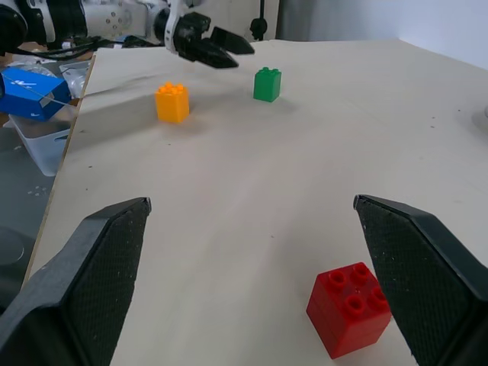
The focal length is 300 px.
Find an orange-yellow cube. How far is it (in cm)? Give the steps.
Pixel: (171, 97)
Edges: (171, 84), (171, 122)
Size in pixels = 122 - 84 = 38 px
Actual size: about 4.6 cm
Depth = focal length * actual size / size in pixels = 300 * 4.6 / 38 = 36.3 cm
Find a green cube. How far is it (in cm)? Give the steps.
Pixel: (267, 79)
Edges: (266, 100), (268, 68)
Size in pixels = sqrt((268 - 266)^2 + (100 - 68)^2) = 32 px
Actual size: about 4.4 cm
Depth = focal length * actual size / size in pixels = 300 * 4.4 / 32 = 41.2 cm
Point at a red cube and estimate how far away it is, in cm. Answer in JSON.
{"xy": [348, 309], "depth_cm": 14.8}
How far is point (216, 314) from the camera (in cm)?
18.6
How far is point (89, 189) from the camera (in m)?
0.28
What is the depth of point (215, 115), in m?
0.40
